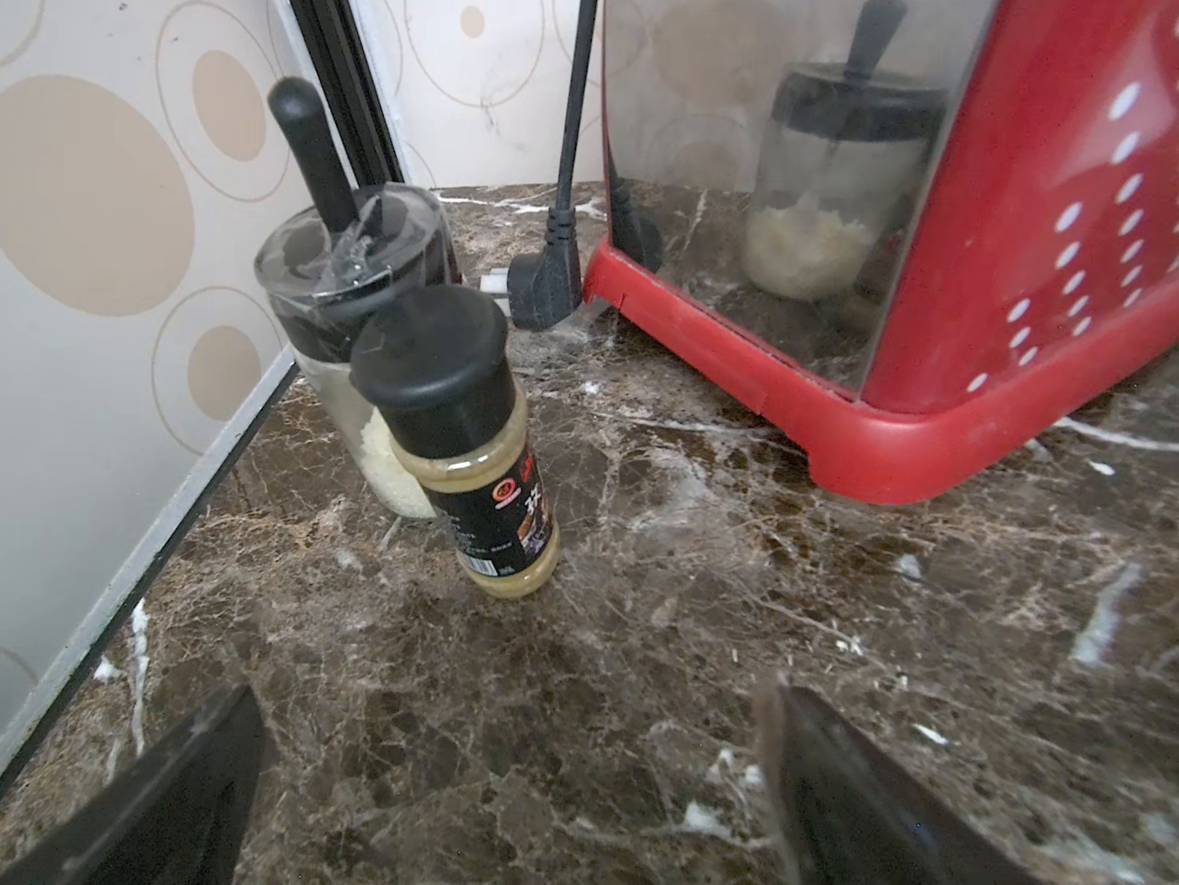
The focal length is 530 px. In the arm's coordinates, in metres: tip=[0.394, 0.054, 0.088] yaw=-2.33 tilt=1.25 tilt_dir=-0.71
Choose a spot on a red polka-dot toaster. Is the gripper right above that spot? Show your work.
Red polka-dot toaster: pixel (937, 153)
Going straight down, the gripper lands at: (556, 807)
Gap right in the image ≈ 0.106 m
Gap up in the image ≈ 0.093 m
Image right, in the arm's axes = (cos(yaw), sin(yaw)) = (cos(-2.33), sin(-2.33)) = (-0.688, -0.725)
Image up, in the arm's axes = (-sin(yaw), cos(yaw)) = (0.725, -0.688)
Move = gap right × image right + gap up × image up = 0.106 × (-0.688, -0.725) + 0.093 × (0.725, -0.688) = (-0.006, -0.141) m
Goal = tip + move = (0.394, 0.054) + (-0.006, -0.141) = (0.388, -0.087) m
Length of the move = √((-0.006)² + (-0.141)²) = 0.141 m
Lined up (within 0.02 m)? 0.141 ≥ 0.02, so no
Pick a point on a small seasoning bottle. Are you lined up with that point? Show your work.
Small seasoning bottle: pixel (430, 369)
Going straight down, the gripper lands at: (556, 807)
Gap right in the image ≈ -0.016 m
Gap up in the image ≈ 0.065 m
Image right, in the arm's axes = (cos(yaw), sin(yaw)) = (cos(-2.33), sin(-2.33)) = (-0.688, -0.725)
Image up, in the arm's axes = (-sin(yaw), cos(yaw)) = (0.725, -0.688)
Move = gap right × image right + gap up × image up = -0.016 × (-0.688, -0.725) + 0.065 × (0.725, -0.688) = (0.058, -0.033) m
Goal = tip + move = (0.394, 0.054) + (0.058, -0.033) = (0.452, 0.021) m
Length of the move = √(0.058² + (-0.033)²) = 0.067 m
Lined up (within 0.02 m)? 0.067 ≥ 0.02, so no
